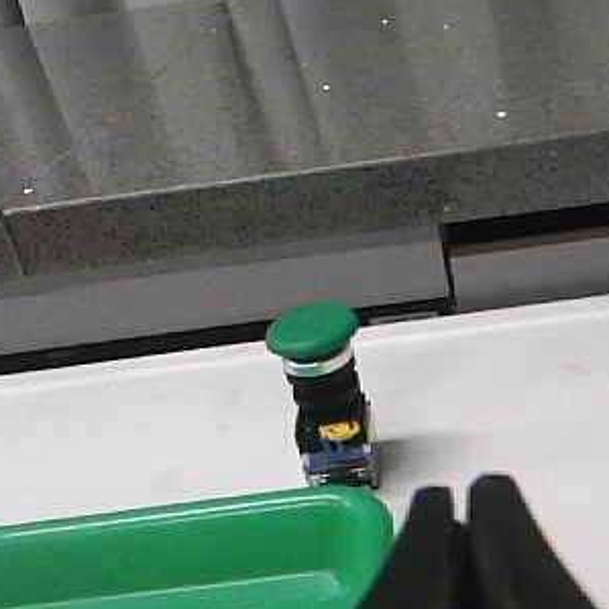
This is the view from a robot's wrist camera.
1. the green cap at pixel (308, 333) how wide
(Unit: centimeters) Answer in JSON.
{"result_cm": 3.5}
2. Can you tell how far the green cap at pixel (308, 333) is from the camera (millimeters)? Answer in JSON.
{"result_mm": 403}
